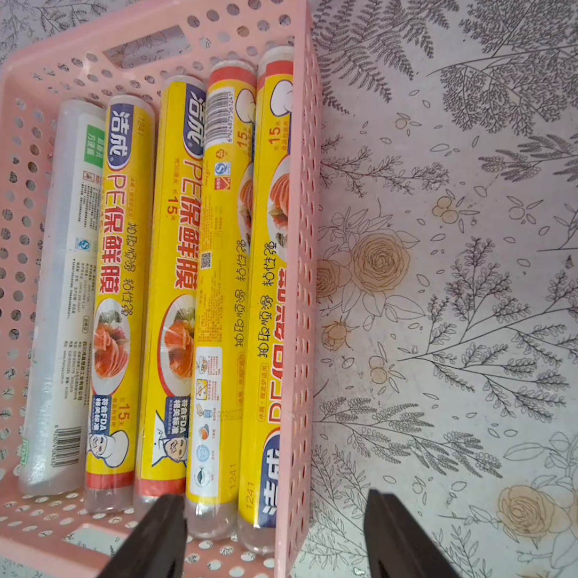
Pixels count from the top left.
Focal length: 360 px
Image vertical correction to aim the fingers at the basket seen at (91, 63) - up
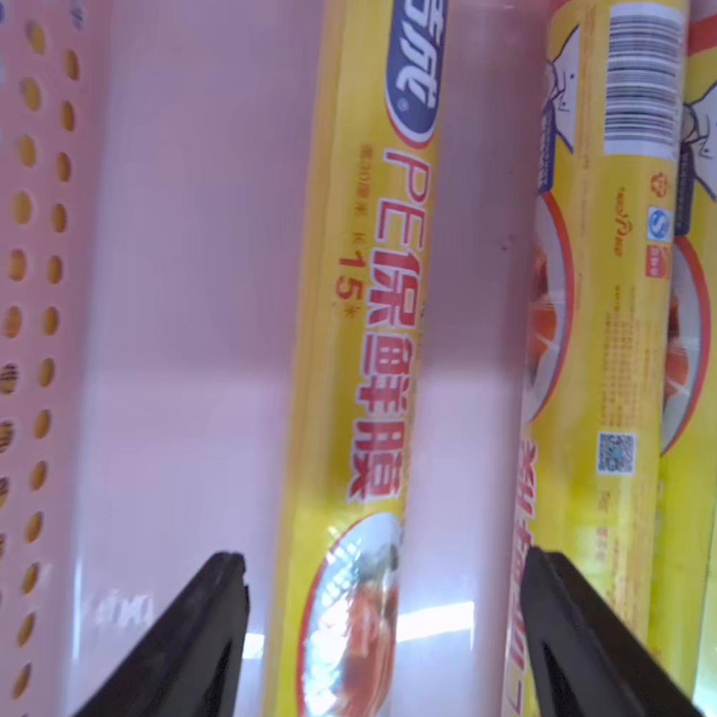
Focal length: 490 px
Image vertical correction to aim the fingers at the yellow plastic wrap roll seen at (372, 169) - up
